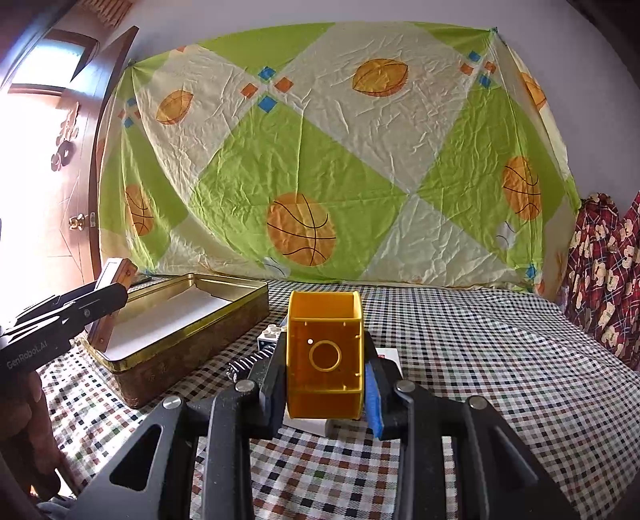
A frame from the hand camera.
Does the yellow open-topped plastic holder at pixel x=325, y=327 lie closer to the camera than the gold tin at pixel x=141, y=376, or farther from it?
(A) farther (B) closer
(B) closer
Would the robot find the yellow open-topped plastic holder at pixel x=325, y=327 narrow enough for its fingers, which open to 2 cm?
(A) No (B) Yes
(A) No
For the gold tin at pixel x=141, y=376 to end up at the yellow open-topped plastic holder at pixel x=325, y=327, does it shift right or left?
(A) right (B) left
(A) right
